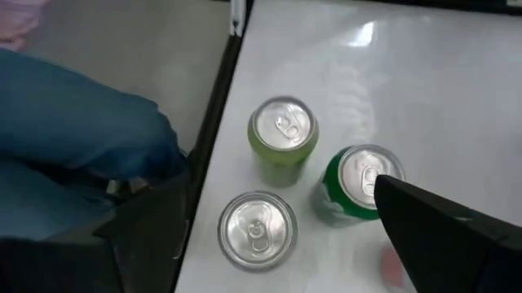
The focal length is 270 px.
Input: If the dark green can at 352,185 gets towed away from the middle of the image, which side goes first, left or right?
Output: right
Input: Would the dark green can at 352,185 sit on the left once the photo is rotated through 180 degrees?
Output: yes
